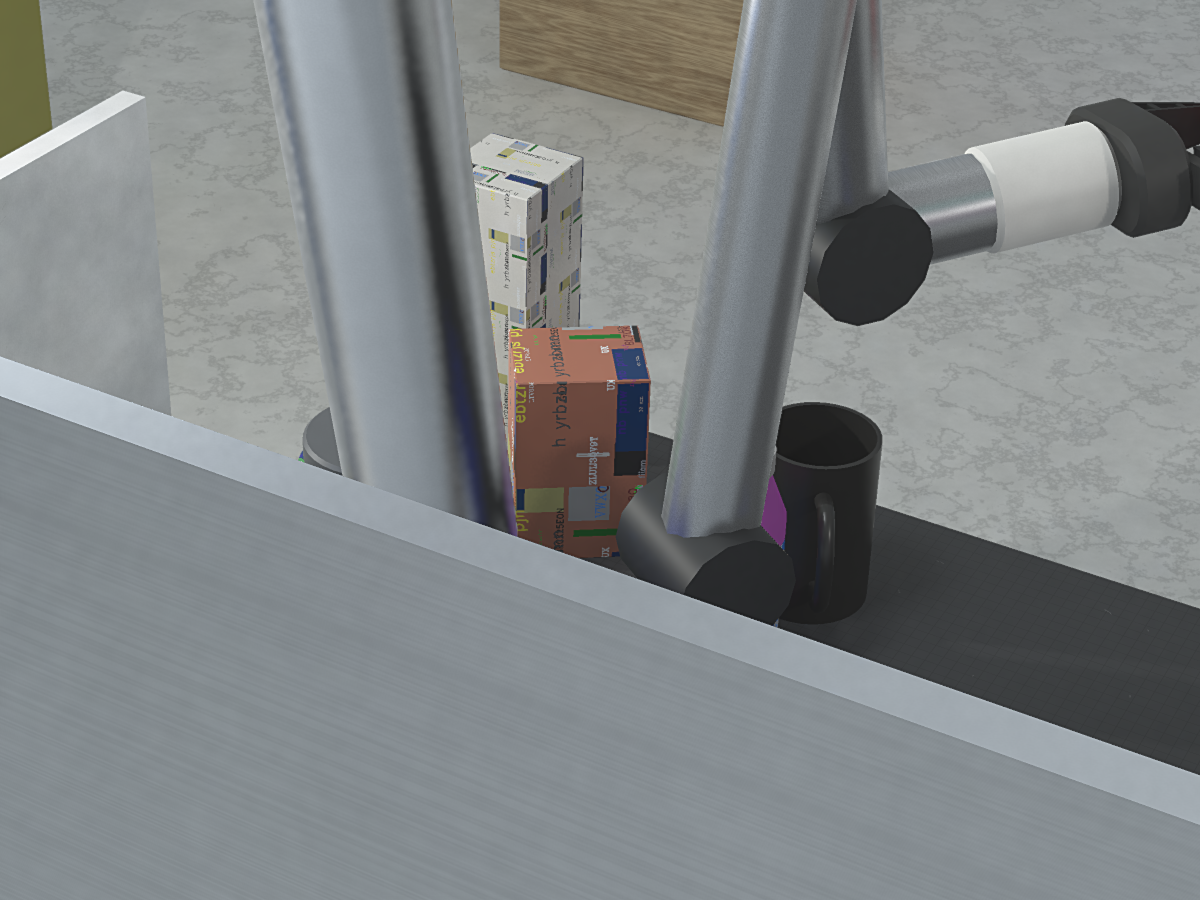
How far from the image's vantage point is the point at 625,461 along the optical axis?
145.1cm

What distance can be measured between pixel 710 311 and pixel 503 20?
8.547 ft

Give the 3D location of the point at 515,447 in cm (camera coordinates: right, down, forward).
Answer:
(-5.0, -0.1, 144.0)

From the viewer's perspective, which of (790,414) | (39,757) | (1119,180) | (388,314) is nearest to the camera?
(39,757)

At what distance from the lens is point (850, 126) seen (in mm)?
1073

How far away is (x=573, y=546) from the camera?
1480 millimetres

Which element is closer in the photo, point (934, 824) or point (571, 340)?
point (934, 824)

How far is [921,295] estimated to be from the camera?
3120mm

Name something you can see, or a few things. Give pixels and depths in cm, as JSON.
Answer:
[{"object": "box", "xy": [576, 433], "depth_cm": 143.6}]

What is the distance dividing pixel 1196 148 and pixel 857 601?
0.396m

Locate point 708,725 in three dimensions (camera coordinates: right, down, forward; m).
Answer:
(0.033, 0.083, 0.735)

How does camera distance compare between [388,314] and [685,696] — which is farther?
[388,314]

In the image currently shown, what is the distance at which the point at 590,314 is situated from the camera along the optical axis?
10.031ft

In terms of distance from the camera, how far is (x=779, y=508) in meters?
1.349

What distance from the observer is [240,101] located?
3.554 m

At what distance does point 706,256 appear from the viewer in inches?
42.77

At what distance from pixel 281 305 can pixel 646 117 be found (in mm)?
737

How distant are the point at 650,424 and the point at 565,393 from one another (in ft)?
4.681
